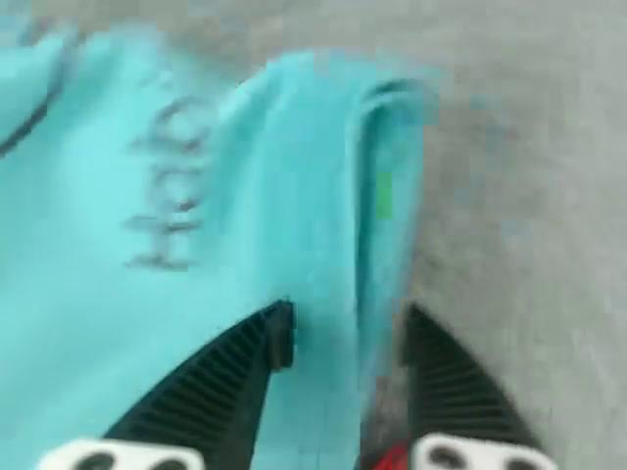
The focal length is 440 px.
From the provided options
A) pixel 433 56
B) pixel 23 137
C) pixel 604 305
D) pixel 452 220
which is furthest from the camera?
pixel 604 305

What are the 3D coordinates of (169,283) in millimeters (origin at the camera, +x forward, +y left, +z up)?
(140, 49, -15)

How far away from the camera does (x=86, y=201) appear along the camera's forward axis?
127mm

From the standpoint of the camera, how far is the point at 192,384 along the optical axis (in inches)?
3.67

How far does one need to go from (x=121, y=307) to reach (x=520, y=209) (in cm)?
15.4

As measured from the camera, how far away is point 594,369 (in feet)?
0.742

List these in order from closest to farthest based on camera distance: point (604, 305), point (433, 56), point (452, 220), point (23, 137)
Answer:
point (23, 137) → point (433, 56) → point (452, 220) → point (604, 305)

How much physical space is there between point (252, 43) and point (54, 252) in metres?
0.084

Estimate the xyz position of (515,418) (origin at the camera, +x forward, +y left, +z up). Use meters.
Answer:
(0.087, -0.038, -0.036)

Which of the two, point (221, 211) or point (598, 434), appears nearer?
point (221, 211)

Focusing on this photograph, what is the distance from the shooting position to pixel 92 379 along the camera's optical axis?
0.141 m

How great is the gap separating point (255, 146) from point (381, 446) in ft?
0.470

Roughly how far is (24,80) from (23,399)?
0.098 metres

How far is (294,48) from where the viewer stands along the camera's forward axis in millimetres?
136

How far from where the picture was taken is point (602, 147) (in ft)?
0.605

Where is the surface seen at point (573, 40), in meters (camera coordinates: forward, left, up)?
(0.164, -0.093, 0.072)

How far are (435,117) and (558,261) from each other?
0.307 ft

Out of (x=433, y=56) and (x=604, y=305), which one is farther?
(x=604, y=305)

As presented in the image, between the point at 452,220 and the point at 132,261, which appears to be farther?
the point at 452,220

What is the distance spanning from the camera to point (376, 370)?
17.4cm

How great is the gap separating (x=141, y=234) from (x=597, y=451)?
267 millimetres

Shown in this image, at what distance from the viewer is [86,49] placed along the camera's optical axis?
0.396ft

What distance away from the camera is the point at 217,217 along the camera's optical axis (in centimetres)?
13.7
